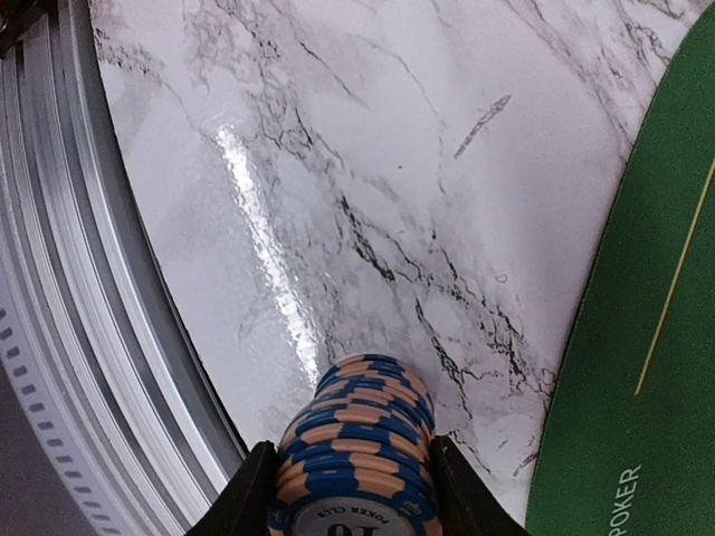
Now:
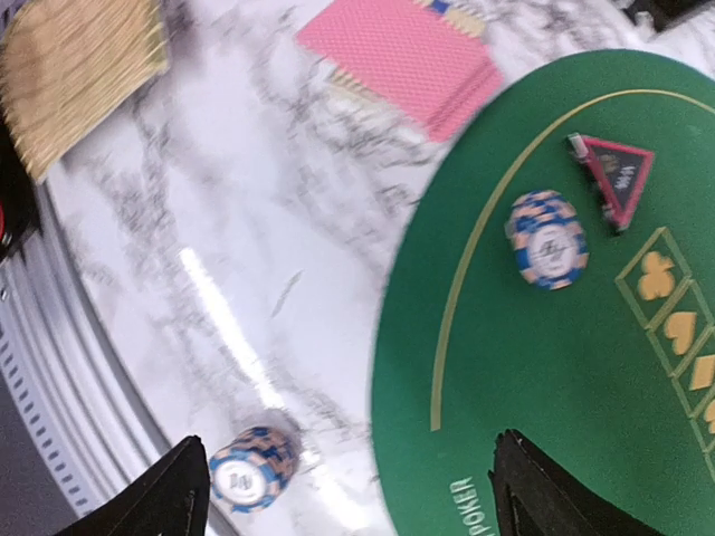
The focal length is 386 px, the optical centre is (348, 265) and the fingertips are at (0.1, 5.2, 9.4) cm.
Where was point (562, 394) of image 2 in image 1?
out of view
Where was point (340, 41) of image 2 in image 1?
out of view
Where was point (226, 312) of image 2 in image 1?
[364, 134]
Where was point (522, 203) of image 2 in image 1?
out of view
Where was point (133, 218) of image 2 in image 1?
out of view
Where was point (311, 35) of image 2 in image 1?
out of view
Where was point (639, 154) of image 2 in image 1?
out of view
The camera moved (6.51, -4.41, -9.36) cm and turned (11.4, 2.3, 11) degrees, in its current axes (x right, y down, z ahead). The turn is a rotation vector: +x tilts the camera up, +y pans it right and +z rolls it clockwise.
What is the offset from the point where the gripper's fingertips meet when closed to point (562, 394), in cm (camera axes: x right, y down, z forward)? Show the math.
Match in image 1: out of view, so can't triangulate
Depth ~ 19.8 cm
Right of the camera ~ 12.8 cm
Down from the camera ~ 7.8 cm
From the fingertips = (right, down, depth) - fingertips = (12.8, 7.8, 19.8) - (0.1, 5.2, 9.4) = (12.7, 2.6, 10.4) cm
Between the fingers? no
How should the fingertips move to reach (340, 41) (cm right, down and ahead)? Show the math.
Match in image 1: out of view, so can't triangulate
Depth ~ 18.3 cm
Right of the camera ~ -0.5 cm
Down from the camera ~ -12.0 cm
From the fingertips = (right, down, depth) - fingertips = (-0.5, -12.0, 18.3) - (0.1, 5.2, 9.4) = (-0.6, -17.2, 8.9) cm
Between the fingers? no
